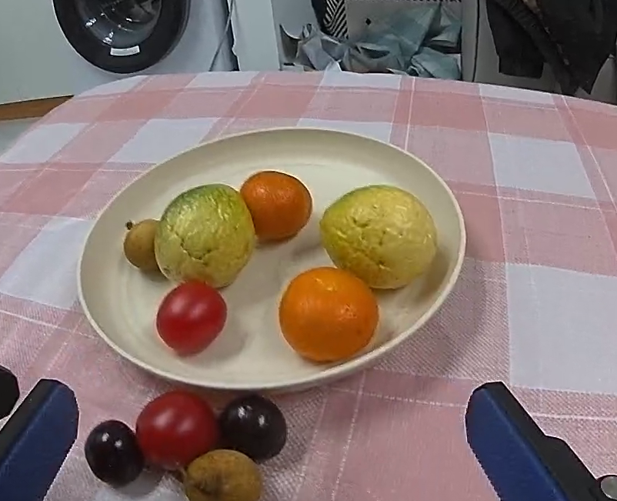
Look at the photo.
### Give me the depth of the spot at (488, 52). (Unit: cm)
approximately 83 centimetres

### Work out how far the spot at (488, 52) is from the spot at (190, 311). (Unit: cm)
approximately 87 centimetres

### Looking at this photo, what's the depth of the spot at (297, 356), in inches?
approximately 8 inches

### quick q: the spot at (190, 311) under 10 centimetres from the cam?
no

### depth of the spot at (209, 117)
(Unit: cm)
approximately 40 centimetres

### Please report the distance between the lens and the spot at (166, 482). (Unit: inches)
approximately 6 inches

